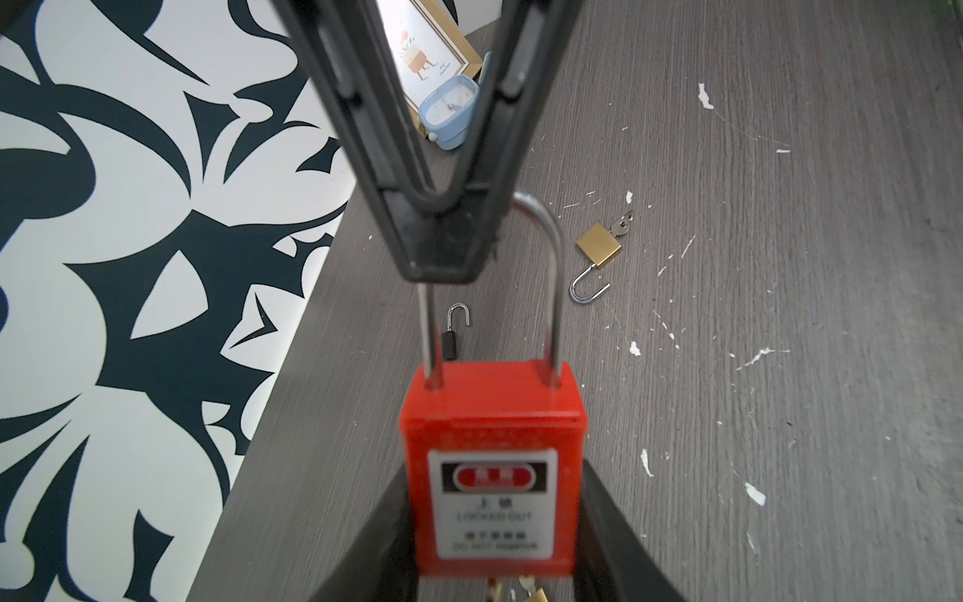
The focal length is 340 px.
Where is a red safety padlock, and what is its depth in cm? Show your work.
Location: (493, 419)
Edges: (405, 400), (574, 379)
Size in the image = sqrt((574 - 405)^2 + (400 - 379)^2) = 170 px
Actual size ≈ 3.8 cm
Distance from the camera = focal length * actual size / size in the image = 340 * 3.8 / 170 = 7.6 cm
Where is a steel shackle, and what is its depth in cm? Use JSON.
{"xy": [549, 372], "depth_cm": 7.6}
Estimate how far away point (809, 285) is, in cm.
22.6
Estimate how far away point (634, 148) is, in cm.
33.8
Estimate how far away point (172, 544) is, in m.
0.464
